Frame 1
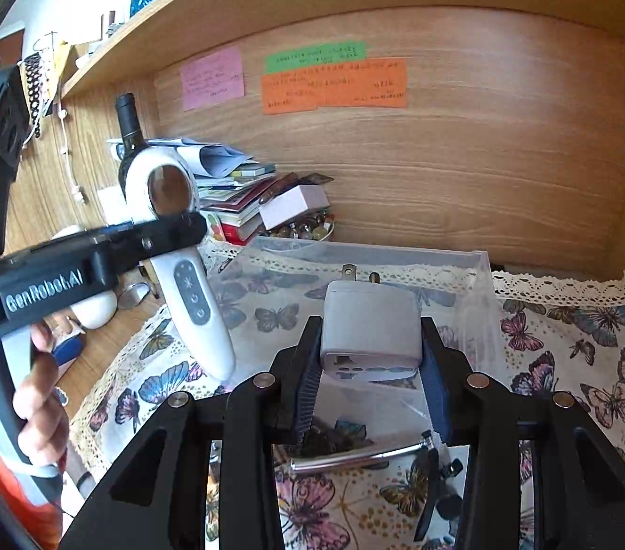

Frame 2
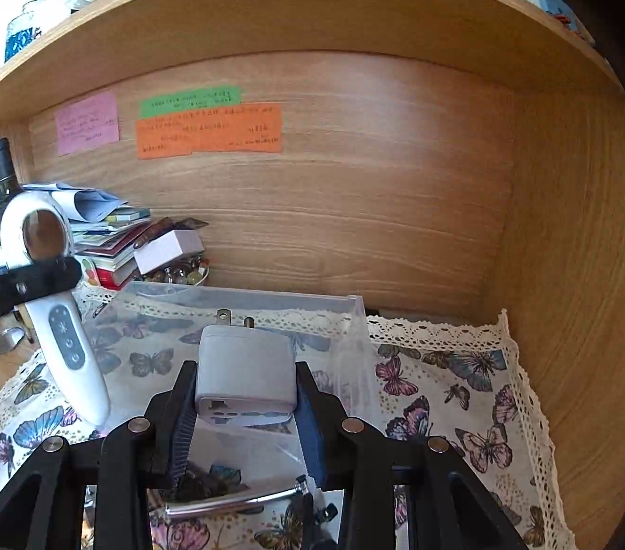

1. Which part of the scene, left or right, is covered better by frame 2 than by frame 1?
right
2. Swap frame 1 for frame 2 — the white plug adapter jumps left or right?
left
